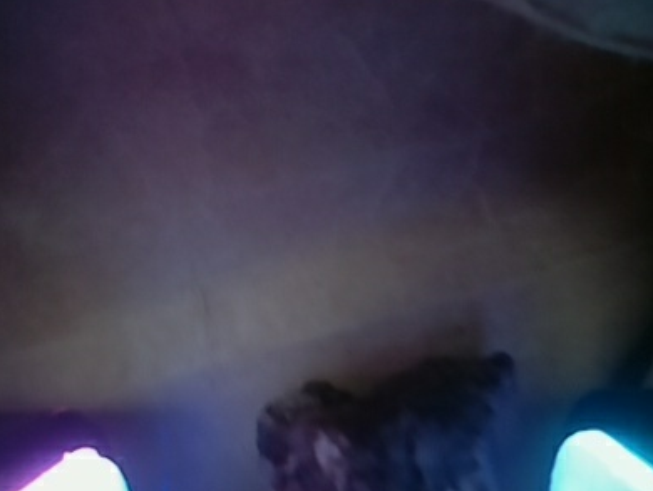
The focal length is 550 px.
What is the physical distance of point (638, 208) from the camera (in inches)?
3.60

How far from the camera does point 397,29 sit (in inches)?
3.78

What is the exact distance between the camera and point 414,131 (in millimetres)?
93

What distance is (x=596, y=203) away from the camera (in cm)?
9.1

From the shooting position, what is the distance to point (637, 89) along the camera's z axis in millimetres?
98

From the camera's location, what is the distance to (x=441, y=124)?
93 mm

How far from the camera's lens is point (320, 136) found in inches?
3.64

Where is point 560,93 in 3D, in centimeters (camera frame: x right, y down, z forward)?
(4.0, -2.6, 9.6)

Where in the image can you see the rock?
(390, 488)

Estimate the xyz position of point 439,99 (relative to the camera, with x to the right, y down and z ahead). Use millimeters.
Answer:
(19, -24, 93)

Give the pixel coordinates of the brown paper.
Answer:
(305, 178)

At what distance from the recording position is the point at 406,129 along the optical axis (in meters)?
0.093
